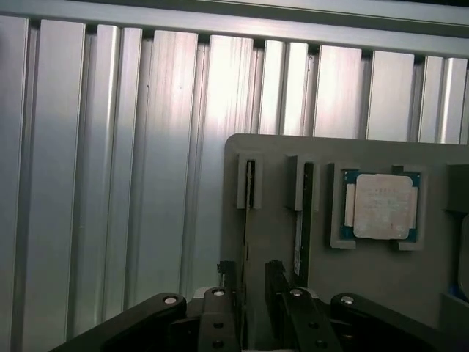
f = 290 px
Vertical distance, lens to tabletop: 20.7 cm
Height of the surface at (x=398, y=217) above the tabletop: 2.0 cm
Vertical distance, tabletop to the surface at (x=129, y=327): 12.2 cm
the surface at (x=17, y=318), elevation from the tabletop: 0.0 cm
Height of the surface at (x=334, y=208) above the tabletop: 1.6 cm
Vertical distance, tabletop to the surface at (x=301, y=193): 2.7 cm
